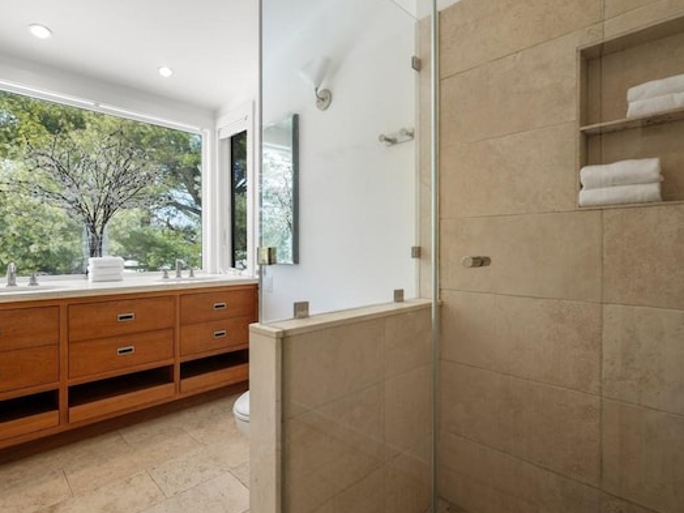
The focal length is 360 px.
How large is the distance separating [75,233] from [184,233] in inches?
31.4

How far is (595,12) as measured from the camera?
3.98ft

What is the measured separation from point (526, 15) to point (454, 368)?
55.0 inches

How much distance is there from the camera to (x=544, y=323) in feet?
4.44

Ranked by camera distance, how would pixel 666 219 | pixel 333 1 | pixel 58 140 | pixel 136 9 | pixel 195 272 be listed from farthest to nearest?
pixel 195 272 > pixel 58 140 > pixel 136 9 > pixel 333 1 > pixel 666 219

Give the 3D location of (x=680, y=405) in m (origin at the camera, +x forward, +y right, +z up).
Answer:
(1.13, 1.00, -0.44)

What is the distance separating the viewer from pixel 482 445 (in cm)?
151

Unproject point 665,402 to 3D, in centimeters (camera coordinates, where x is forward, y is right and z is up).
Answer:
(115, 97, -44)

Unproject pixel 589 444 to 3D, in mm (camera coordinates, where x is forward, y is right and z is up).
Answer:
(1268, 827, -632)

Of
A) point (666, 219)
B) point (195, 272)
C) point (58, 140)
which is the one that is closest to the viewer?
point (666, 219)

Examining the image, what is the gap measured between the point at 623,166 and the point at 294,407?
1.25 meters

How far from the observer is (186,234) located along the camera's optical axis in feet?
10.2

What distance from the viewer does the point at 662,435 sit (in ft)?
3.80

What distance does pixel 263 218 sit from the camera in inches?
52.6

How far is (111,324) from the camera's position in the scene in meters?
2.08

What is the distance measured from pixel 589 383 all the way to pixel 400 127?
123cm

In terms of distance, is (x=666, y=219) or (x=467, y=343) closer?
(x=666, y=219)

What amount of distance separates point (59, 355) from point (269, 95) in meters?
1.78

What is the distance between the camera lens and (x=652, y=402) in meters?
1.17

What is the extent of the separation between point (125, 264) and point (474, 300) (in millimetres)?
2592

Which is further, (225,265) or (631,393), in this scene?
(225,265)

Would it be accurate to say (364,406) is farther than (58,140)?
No

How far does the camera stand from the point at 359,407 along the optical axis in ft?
4.26
